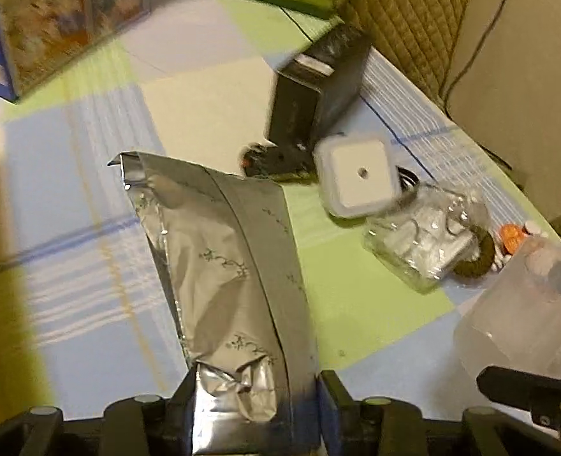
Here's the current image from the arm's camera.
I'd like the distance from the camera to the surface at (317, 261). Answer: 14.3 in
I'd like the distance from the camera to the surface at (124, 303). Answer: 12.5 in
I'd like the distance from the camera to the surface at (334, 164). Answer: 14.6 in
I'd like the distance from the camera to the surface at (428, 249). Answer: 13.8 in
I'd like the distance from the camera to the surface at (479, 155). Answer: 18.7 in
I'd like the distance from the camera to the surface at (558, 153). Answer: 34.1 in
